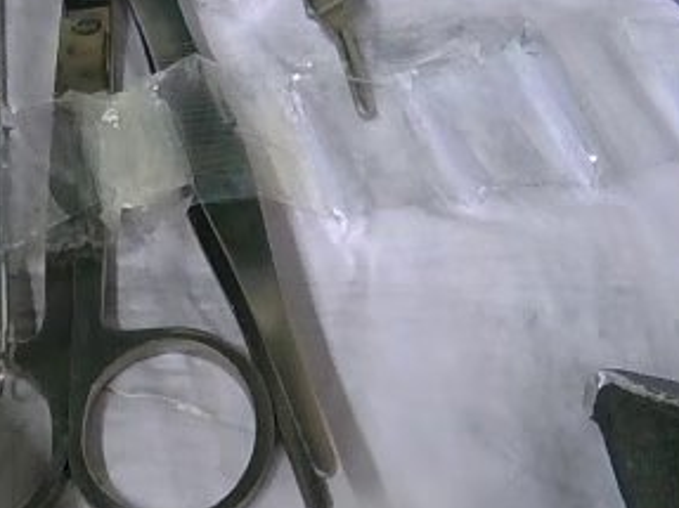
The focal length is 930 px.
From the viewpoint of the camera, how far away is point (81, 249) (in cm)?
11.3

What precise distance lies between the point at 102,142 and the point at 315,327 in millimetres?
39

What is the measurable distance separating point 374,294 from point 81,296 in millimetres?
35

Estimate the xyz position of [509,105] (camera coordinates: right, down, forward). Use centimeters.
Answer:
(2.3, -2.0, 13.7)

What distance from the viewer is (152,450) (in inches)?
3.92

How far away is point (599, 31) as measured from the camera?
0.487 feet

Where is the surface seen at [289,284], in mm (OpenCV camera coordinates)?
(-6, 4, 115)

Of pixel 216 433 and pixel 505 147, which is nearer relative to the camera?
pixel 216 433

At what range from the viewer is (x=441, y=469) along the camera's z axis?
0.333 ft

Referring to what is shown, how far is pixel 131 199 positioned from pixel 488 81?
54 millimetres

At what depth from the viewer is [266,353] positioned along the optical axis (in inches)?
4.16

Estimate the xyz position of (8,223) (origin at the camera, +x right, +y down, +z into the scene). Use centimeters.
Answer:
(-4.2, -0.4, 11.4)

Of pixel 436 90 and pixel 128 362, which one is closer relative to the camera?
pixel 128 362

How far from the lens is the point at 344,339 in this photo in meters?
0.111

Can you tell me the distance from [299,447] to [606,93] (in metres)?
0.071

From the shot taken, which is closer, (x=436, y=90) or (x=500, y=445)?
(x=500, y=445)

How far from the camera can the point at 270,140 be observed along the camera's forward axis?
128 millimetres

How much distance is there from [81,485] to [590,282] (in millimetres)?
65

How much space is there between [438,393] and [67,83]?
68 mm

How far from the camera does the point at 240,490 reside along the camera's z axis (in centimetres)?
9.6

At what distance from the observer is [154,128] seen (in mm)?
124
